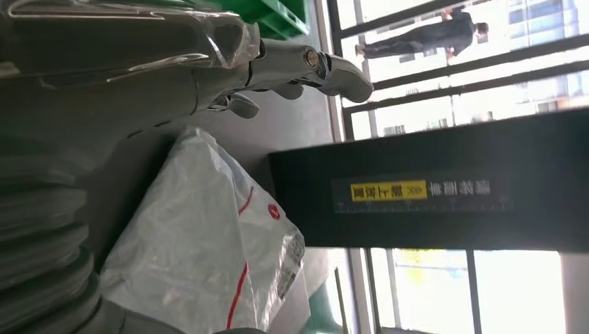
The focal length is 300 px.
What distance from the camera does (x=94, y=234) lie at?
22.1 cm

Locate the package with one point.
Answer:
(208, 257)
